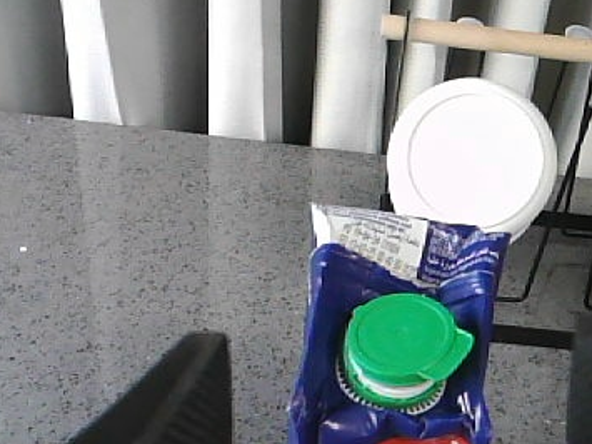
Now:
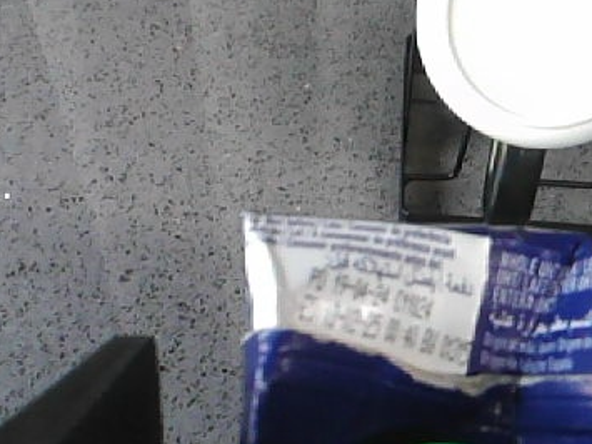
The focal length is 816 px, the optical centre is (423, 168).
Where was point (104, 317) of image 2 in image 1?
hidden
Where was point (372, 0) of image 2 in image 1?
[354, 172]
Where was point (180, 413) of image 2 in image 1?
out of view
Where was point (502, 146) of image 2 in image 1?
hidden
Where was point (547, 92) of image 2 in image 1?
[473, 206]
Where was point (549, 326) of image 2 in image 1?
[455, 264]
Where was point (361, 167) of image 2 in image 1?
hidden
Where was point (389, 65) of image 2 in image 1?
hidden
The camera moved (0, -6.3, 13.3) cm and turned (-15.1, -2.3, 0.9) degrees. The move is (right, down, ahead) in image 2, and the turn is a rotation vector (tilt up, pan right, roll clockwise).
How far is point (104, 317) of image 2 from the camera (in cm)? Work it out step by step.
In image 1: hidden, so can't triangulate
Depth by eye ≈ 33.1 cm
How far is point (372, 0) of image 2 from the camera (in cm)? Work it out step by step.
In image 1: (354, 172)
Lens distortion: small
Without the rotation = (354, 172) rotated by (15.1, 2.3, -0.9) degrees = (384, -47)
Parallax in y = -47 - 0 = -47 px
Pixels from centre = -47 - 168 = -215 px
Depth = (focal length · move down - pixels from centre · move ahead) / parallax = (816 · (-6.3) - (-215) · 13.3) / (-47) = (-5140.8 - (-2859.5)) / (-47) = -2281.3 / (-47) = 48.5 cm
